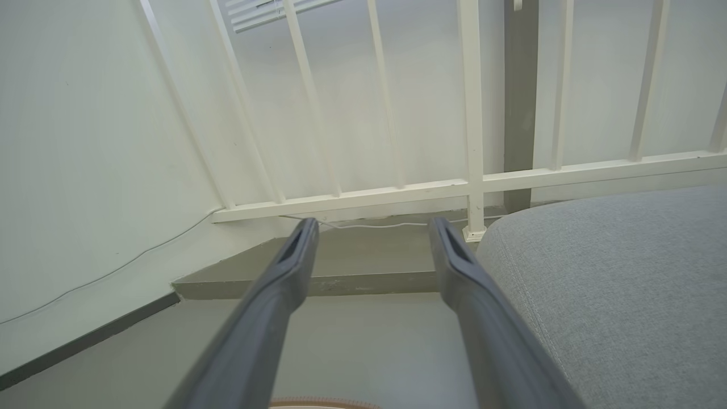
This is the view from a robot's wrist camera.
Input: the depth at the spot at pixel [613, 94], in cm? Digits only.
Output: 73.8
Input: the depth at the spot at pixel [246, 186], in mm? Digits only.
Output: 982
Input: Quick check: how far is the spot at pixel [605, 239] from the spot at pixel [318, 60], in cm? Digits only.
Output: 88.1
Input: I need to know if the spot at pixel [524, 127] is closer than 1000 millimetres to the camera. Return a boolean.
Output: True
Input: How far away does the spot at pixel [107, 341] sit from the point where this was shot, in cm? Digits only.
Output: 82.4
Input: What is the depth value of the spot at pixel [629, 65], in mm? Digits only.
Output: 699
